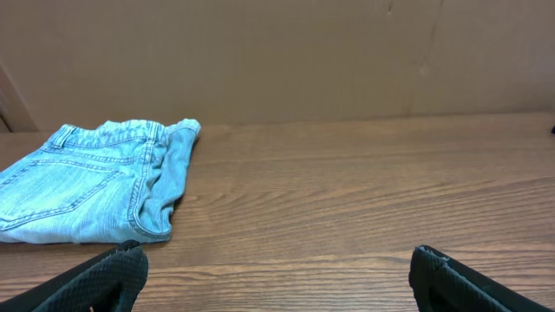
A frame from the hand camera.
> Sideways, where's the denim at (91, 191) compared to the fingertips?
0.234 metres to the left
> Compute the depth of the denim at (91, 191) in camera coordinates.
about 0.348 metres
